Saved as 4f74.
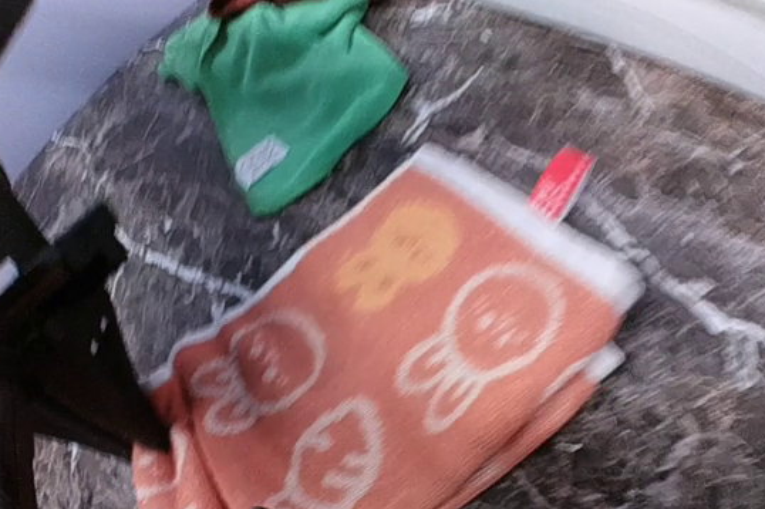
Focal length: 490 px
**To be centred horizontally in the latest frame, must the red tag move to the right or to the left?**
left

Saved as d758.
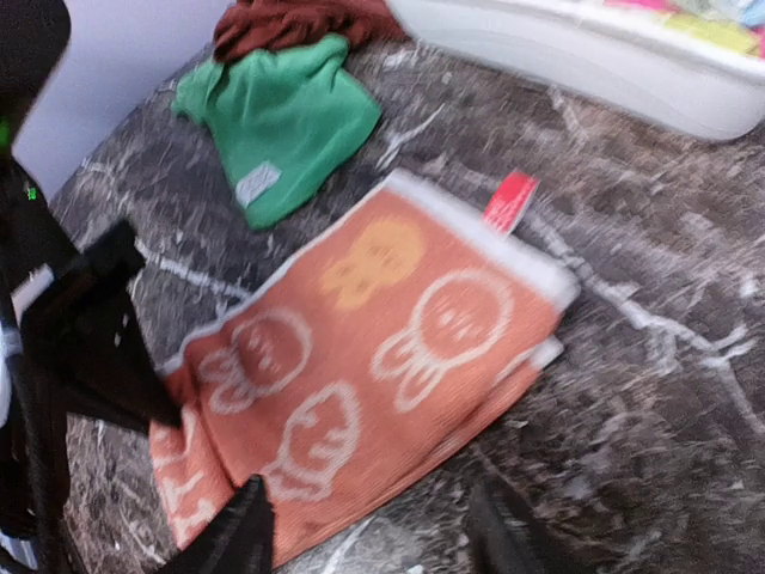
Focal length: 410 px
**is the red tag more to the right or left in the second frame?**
right

